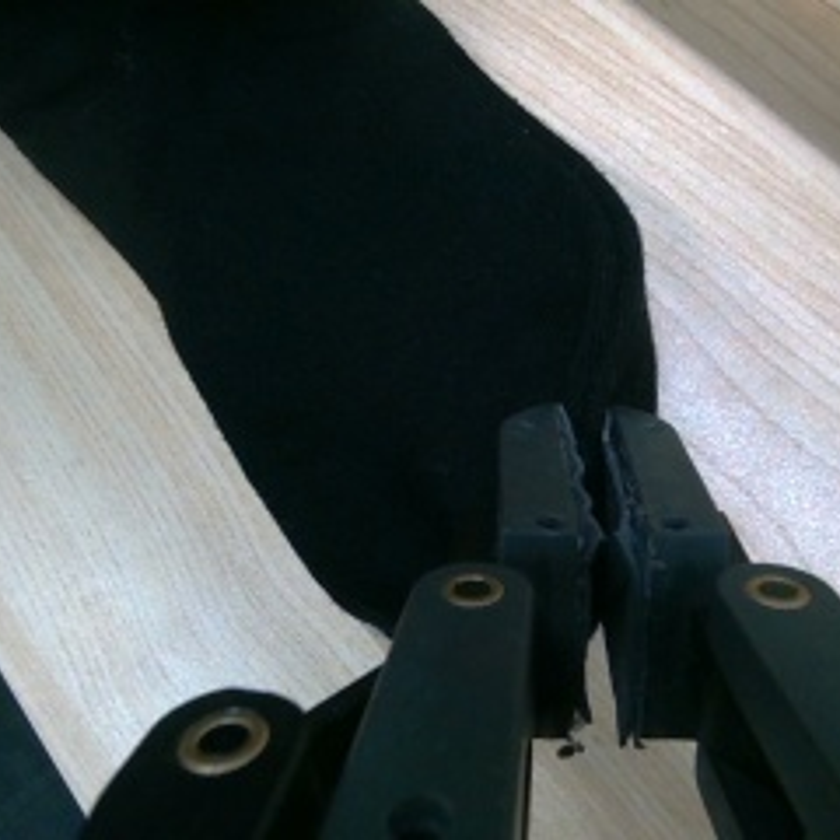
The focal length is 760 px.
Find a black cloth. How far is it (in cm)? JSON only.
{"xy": [379, 250], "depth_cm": 13.8}
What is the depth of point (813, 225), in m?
0.141
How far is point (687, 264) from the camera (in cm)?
14.4
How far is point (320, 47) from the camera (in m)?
0.158
